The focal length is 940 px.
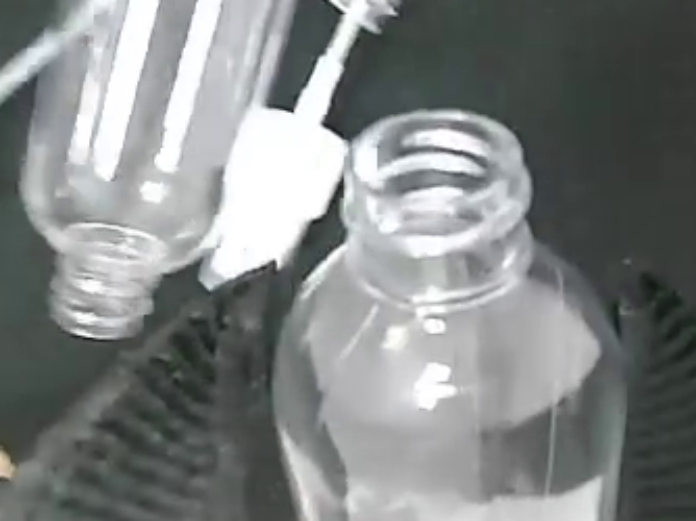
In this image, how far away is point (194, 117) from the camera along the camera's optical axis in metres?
0.20

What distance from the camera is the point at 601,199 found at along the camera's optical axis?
0.23m

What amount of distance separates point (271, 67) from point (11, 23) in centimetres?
5.5

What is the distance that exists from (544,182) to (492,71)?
0.03 m

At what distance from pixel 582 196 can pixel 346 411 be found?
0.448 feet

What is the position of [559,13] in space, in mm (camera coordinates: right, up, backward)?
(50, 58, -217)

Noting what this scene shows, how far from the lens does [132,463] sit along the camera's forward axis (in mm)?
101

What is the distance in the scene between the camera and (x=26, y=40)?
20.5 centimetres

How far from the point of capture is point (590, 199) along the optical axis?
0.23 m

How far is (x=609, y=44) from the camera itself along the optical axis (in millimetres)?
221

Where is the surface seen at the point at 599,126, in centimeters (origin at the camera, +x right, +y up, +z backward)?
(6.2, 3.3, -22.8)

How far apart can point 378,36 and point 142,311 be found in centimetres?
8.4

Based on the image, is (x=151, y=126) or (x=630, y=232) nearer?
(x=151, y=126)

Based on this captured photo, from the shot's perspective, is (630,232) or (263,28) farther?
(630,232)

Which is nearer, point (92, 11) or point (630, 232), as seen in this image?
point (92, 11)

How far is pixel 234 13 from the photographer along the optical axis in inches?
7.76

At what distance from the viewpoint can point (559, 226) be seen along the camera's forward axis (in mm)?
235

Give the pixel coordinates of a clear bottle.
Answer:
[444, 409]
